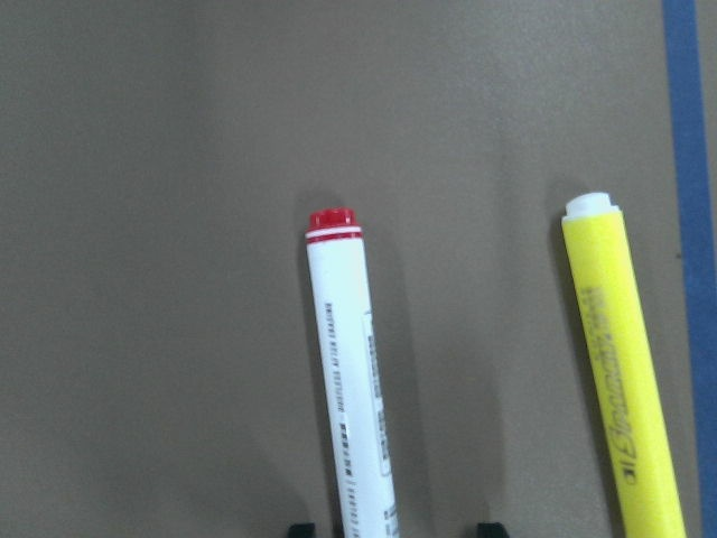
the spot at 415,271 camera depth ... 15 cm
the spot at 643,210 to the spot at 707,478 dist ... 8 cm
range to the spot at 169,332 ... 15 cm
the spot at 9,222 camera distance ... 15 cm
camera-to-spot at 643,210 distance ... 16 cm
